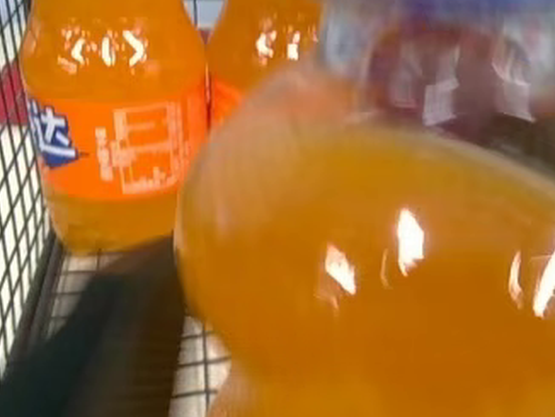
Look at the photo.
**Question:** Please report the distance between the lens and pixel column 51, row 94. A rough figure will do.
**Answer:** 9 in

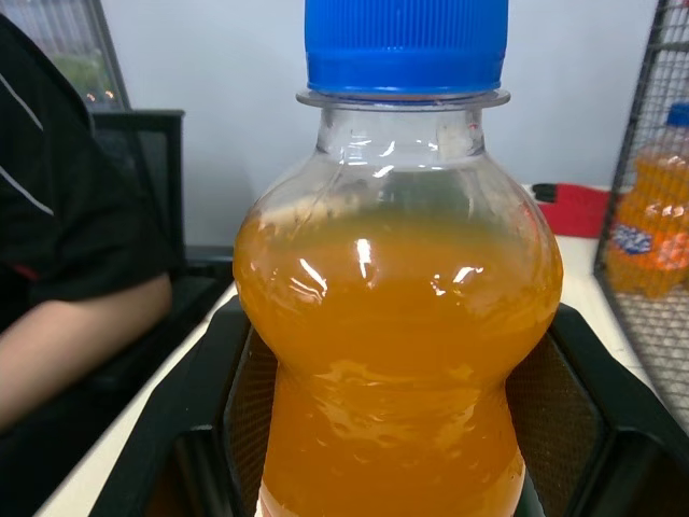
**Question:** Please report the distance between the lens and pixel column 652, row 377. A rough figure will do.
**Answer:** 11 in

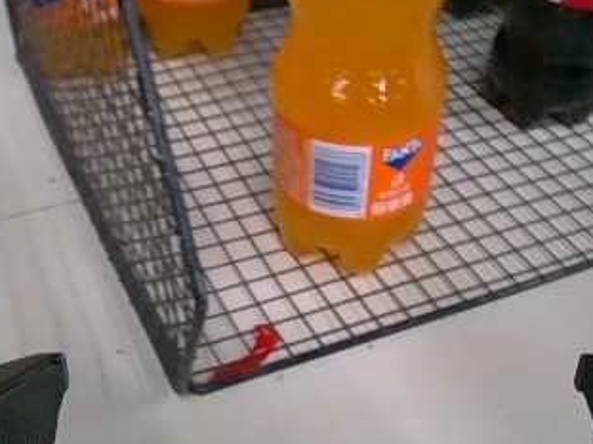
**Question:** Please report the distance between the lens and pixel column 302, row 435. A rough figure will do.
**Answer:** 10 in

